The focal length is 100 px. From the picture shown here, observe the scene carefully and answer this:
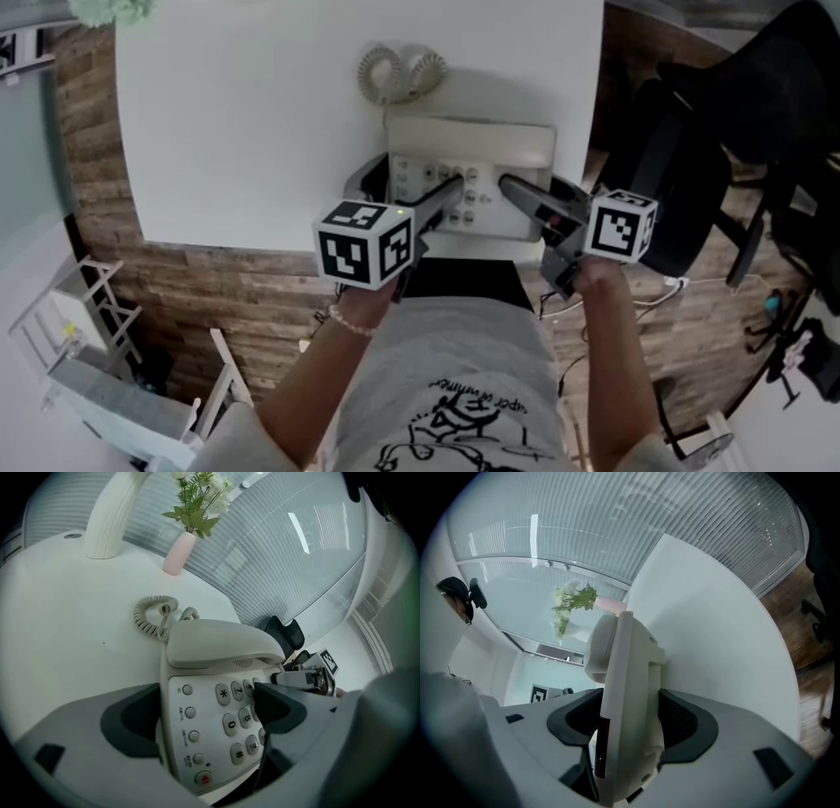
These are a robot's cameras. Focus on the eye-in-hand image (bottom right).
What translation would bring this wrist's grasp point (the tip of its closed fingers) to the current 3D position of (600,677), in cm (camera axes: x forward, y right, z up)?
(0.1, -2.8, 0.8)

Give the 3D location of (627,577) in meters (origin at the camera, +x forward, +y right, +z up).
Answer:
(0.425, -0.018, 0.291)

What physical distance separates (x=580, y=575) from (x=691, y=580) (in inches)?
19.35

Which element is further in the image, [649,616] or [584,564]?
[584,564]

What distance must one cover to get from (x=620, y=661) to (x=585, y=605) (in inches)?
14.29

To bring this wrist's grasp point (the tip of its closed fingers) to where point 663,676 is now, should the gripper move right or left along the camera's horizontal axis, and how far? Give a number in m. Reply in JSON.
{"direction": "right", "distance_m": 0.050}

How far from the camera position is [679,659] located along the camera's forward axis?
0.108 m

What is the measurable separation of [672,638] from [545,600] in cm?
74.7

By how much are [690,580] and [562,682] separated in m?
2.033

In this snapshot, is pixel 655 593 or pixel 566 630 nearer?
pixel 655 593

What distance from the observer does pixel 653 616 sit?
0.625 feet

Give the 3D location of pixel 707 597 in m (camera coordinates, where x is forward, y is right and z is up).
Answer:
(0.085, 0.081, 0.044)

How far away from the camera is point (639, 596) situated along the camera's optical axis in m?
0.293

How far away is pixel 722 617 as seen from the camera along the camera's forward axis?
68 millimetres

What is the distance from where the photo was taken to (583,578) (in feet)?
1.361

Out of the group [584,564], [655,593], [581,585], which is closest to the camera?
[655,593]

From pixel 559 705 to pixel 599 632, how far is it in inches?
2.77

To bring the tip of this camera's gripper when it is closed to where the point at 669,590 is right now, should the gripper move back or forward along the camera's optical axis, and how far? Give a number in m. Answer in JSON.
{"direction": "forward", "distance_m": 0.050}

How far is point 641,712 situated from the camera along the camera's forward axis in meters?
0.074

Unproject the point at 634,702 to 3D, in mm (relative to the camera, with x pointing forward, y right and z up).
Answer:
(72, 3, -52)

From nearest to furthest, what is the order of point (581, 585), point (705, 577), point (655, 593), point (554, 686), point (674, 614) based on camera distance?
point (705, 577), point (674, 614), point (655, 593), point (581, 585), point (554, 686)

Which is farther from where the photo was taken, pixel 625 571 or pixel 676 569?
pixel 625 571

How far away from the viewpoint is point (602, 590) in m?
0.472

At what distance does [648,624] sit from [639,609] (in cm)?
8.8

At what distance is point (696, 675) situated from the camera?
0.081m

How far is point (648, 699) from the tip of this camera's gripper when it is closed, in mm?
31

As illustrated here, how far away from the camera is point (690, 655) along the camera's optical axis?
9.5 cm
